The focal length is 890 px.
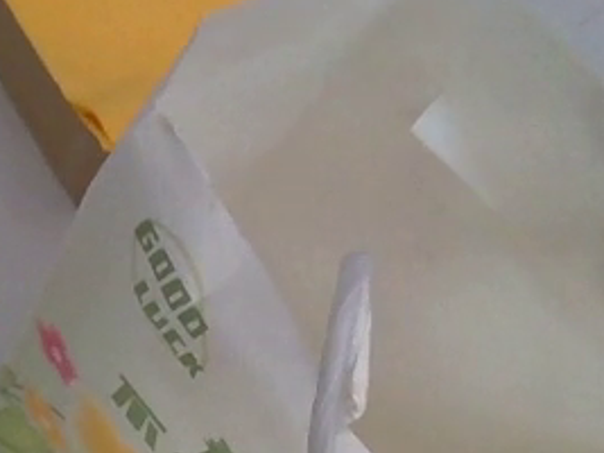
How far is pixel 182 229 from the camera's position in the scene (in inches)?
7.00

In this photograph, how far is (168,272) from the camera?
182mm

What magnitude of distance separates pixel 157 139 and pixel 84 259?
0.05m

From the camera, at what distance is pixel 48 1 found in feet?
1.46

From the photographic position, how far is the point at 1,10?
43.2 cm

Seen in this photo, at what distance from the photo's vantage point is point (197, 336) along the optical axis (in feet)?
0.60

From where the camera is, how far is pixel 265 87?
20.8 centimetres

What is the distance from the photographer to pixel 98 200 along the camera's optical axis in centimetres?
19.6

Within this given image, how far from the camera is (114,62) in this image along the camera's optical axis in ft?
1.48

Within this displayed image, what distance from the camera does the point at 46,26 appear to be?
0.44m

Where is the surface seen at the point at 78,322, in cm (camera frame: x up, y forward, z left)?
(-2.6, 23.1, 6.0)

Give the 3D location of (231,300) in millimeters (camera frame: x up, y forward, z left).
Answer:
(-15, 175, 14)

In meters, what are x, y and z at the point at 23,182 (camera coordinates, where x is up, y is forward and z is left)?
(0.023, 0.448, 0.144)
